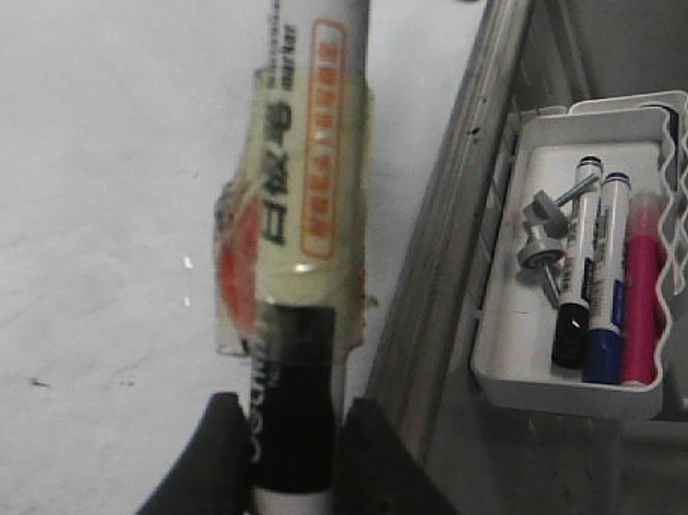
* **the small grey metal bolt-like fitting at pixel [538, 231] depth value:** 43 cm
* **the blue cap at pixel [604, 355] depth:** 37 cm
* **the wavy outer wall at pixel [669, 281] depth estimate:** 39 cm
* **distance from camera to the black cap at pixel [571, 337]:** 39 cm
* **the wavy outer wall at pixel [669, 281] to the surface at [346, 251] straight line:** 33 cm
